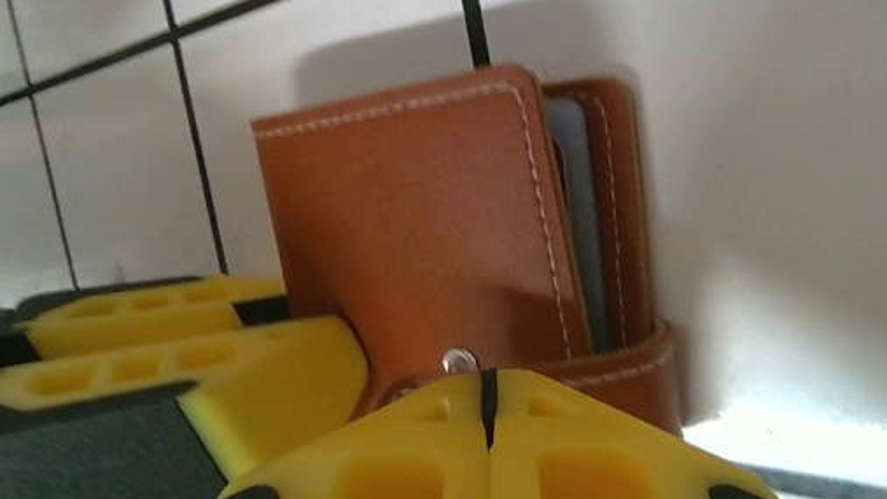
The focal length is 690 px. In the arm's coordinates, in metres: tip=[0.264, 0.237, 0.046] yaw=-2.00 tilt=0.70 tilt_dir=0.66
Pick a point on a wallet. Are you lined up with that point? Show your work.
Wallet: at (419, 198)
Where the gripper would land if lowered straight down: (564, 360)
Gap right in the picture ≈ -0.029 m
Gap up in the picture ≈ 0.022 m
Picture right, in the arm's axes = (cos(yaw), sin(yaw)) = (cos(-2.00), sin(-2.00)) = (-0.416, -0.909)
Picture up, in the arm's axes = (-sin(yaw), cos(yaw)) = (0.909, -0.416)
Move = gap right · picture right + gap up · picture up = -0.029 · (-0.416, -0.909) + 0.022 · (0.909, -0.416) = (0.032, 0.017) m
Goal = tip + move = (0.264, 0.237) + (0.032, 0.017) = (0.296, 0.254) m
Distance to move = √(0.032² + 0.017²) = 0.036 m
Lined up (within 0.02 m)? 0.036 ≥ 0.02, so no
